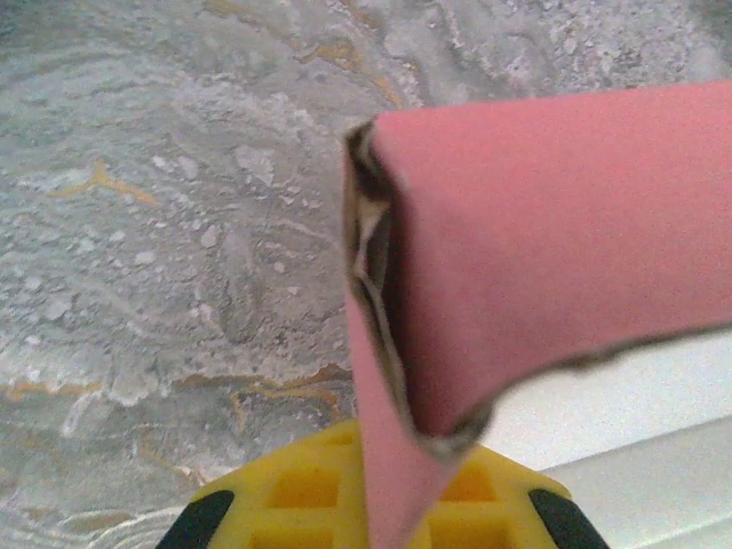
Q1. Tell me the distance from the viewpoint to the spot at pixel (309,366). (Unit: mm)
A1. roughly 121mm

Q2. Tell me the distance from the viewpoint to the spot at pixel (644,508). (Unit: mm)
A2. roughly 156mm

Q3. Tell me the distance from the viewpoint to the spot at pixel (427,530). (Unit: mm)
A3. roughly 55mm

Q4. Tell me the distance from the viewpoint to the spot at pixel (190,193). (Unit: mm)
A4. roughly 107mm

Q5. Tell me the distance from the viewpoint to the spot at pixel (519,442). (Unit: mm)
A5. roughly 142mm

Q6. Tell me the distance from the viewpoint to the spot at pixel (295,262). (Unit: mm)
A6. roughly 116mm

